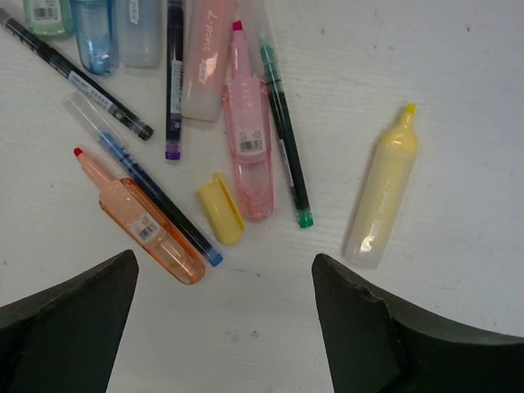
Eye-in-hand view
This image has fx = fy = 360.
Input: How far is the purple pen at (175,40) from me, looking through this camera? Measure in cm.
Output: 20.5 cm.
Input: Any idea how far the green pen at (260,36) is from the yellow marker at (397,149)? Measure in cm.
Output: 10.3 cm.
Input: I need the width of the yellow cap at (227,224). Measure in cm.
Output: 1.9 cm.
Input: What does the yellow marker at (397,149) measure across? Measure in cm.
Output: 2.3 cm.
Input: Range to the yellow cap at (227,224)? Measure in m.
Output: 0.220 m.
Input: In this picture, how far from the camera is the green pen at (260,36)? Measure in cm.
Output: 20.2 cm.
